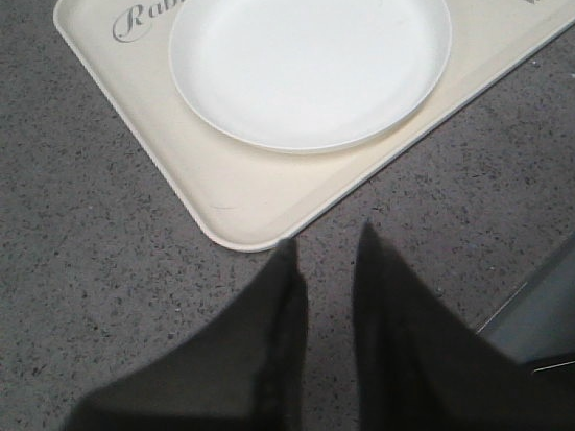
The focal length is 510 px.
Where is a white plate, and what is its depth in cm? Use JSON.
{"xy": [314, 40], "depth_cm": 35.2}
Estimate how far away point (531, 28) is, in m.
0.348
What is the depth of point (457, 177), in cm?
29.5
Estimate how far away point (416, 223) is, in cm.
28.2
